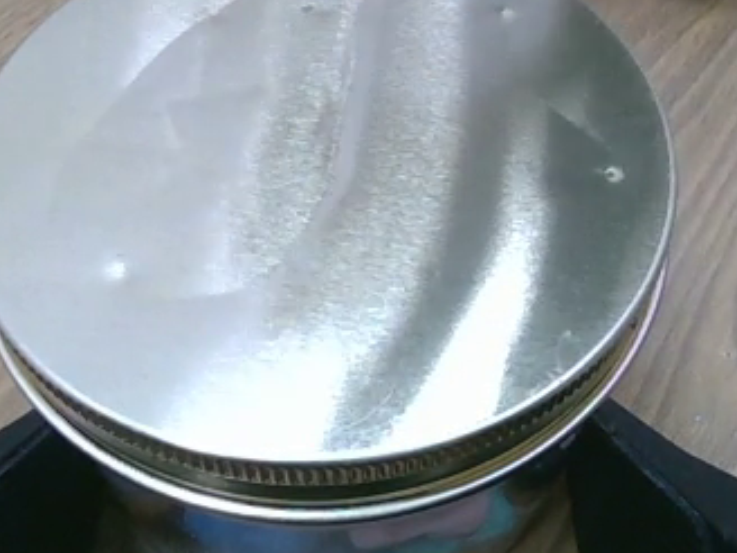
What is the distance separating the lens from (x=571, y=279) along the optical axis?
0.296 ft

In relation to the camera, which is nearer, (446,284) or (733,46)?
(446,284)

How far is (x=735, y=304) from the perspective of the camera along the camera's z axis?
0.17 metres

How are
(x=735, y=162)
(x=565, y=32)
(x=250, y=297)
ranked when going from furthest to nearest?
1. (x=735, y=162)
2. (x=565, y=32)
3. (x=250, y=297)

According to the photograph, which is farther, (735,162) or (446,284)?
(735,162)

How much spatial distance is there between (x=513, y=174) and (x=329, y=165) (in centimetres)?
2.0

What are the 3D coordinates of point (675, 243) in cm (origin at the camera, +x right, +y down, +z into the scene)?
(6.2, -0.7, 17.6)

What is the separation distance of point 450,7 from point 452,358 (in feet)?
0.17

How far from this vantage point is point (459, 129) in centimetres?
10.2

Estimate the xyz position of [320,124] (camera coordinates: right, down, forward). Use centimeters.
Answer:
(-0.6, -1.7, 10.2)

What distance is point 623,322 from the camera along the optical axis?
8.8 centimetres

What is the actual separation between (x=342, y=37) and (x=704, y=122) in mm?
114

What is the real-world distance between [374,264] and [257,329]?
0.01 m

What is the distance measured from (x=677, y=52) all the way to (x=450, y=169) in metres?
0.13

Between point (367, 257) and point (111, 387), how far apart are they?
0.03m

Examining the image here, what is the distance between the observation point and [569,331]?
0.286 ft

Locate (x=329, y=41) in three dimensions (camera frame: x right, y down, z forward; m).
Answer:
(-0.005, -0.029, 0.110)

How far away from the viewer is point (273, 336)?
0.09 meters

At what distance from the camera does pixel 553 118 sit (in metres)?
0.10

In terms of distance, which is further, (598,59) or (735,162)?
(735,162)

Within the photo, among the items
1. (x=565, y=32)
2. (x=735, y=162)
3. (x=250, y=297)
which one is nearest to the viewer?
(x=250, y=297)

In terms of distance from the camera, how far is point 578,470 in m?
0.14

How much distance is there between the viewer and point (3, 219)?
3.71 inches
